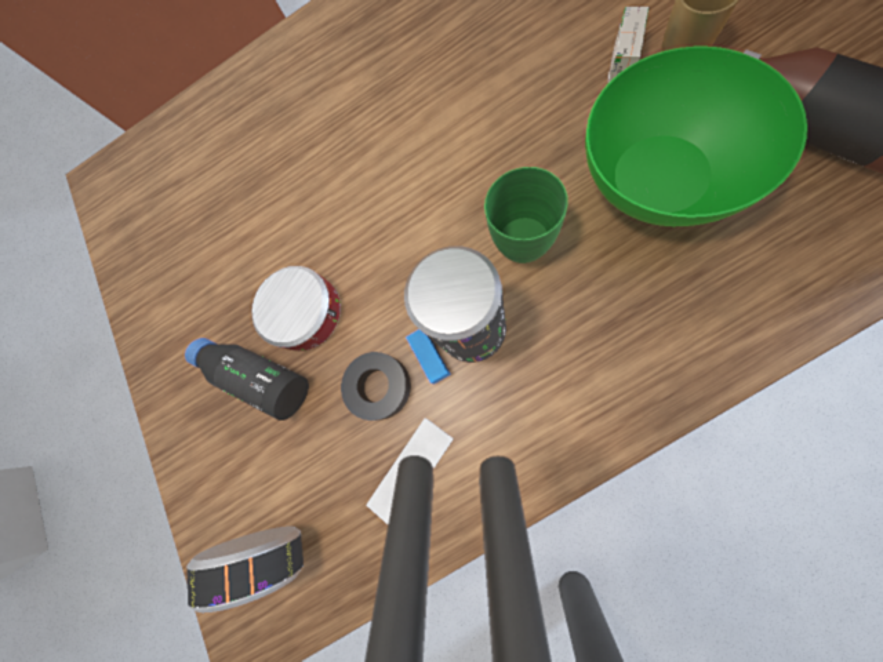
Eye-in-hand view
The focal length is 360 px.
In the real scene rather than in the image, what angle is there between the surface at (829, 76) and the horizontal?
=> 18°
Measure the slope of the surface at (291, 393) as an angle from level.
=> 90°
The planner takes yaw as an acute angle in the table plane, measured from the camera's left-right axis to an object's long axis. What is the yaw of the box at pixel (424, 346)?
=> 61°
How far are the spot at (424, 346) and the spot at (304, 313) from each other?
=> 12.3 cm
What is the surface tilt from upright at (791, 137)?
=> 10°
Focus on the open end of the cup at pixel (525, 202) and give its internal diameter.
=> 6.3 cm
